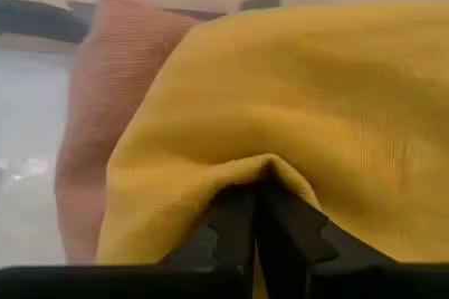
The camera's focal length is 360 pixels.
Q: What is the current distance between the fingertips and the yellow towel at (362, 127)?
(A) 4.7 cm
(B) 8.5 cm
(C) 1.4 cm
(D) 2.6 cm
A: A
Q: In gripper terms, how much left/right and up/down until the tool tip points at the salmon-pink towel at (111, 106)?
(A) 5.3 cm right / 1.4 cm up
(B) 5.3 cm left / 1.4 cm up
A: B
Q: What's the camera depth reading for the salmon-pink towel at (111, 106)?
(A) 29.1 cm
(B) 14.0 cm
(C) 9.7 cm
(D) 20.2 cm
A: B
